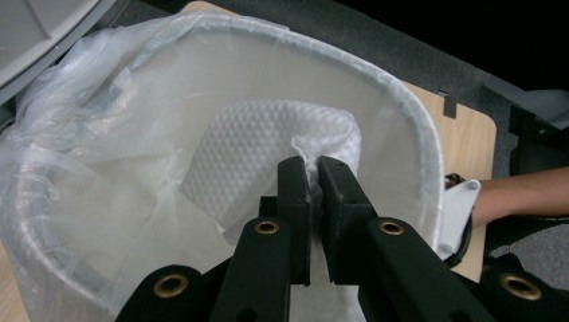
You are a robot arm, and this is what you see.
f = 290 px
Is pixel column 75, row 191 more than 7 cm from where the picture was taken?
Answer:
Yes
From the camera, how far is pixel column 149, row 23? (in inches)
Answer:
7.0 in
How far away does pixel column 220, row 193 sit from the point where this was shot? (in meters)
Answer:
0.152 m
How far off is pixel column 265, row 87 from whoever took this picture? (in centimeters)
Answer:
22.6 cm
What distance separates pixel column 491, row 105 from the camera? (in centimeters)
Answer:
132.6 cm
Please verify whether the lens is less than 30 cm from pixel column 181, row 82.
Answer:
Yes
